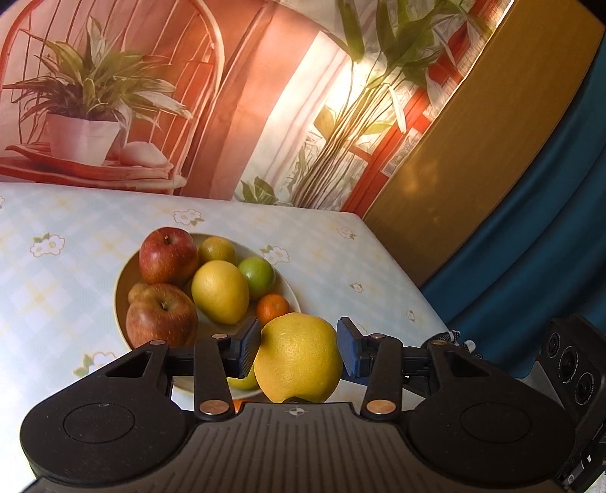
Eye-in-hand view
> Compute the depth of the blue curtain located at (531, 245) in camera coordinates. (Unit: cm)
55.7 cm
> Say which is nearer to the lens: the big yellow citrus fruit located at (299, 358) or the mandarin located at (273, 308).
The big yellow citrus fruit
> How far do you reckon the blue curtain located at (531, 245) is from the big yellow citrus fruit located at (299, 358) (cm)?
75.1 cm
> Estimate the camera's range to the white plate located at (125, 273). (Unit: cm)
23.7 cm
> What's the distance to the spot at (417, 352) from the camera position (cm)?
9.2 cm
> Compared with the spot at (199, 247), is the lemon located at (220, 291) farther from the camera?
No
